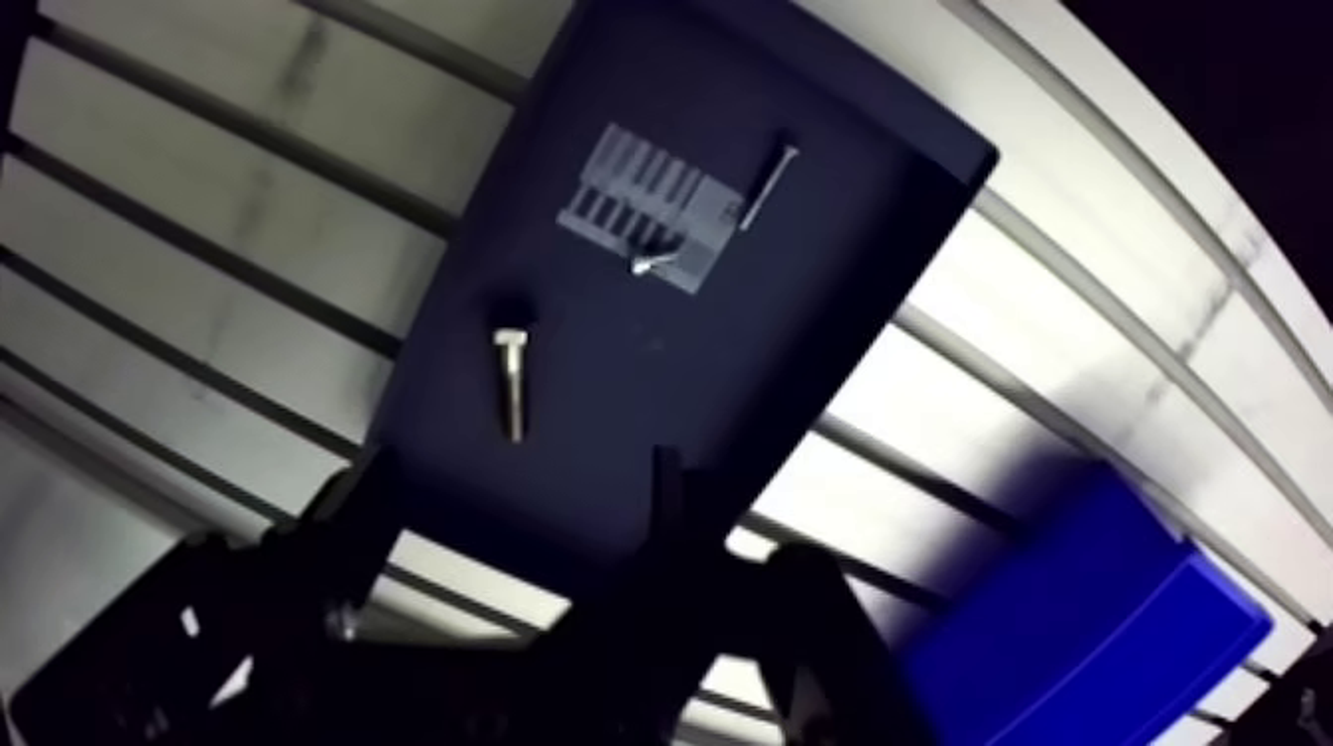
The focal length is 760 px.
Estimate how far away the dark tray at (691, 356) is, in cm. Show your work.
Real span ≈ 12.7 cm
Opposite edges: (483, 184), (818, 412)
Span in pixels = √((818 - 483)² + (412 - 184)²) = 405 px
Depth = focal length × real span / span in pixels = 760 × 12.7 / 405 = 23.8 cm
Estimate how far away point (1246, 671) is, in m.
0.381
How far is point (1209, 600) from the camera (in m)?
0.279
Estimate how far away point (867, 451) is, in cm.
28.8
